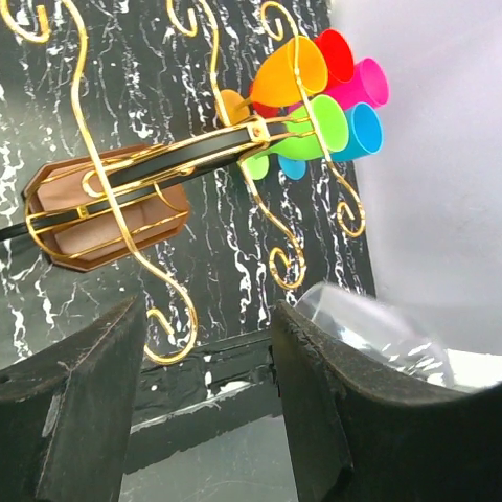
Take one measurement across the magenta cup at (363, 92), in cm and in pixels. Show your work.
Actual span ≈ 6.8 cm
Edge pixels: (351, 78), (377, 108)
Span in pixels = √((377 − 351)² + (108 − 78)²) = 40 px
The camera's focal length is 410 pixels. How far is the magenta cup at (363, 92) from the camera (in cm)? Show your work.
Depth = focal length × actual span ÷ span in pixels = 410 × 6.8 ÷ 40 = 69.7 cm
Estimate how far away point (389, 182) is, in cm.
88.4
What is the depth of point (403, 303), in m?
0.885
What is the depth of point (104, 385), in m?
0.094
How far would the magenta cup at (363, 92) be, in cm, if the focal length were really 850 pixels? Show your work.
Depth = focal length × actual span ÷ span in pixels = 850 × 6.8 ÷ 40 = 144.5 cm
